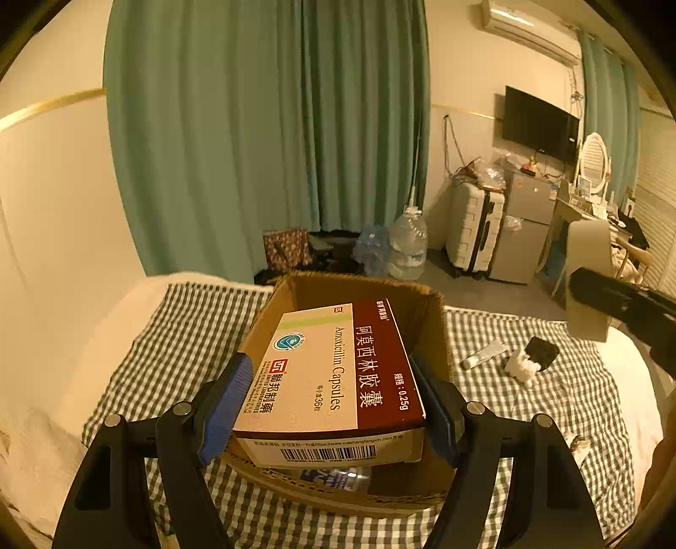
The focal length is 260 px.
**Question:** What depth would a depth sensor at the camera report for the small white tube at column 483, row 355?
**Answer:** Looks like 0.386 m.

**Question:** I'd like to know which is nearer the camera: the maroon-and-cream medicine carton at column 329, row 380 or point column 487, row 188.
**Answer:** Should be the maroon-and-cream medicine carton at column 329, row 380.

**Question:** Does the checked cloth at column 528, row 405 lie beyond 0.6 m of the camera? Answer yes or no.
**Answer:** No

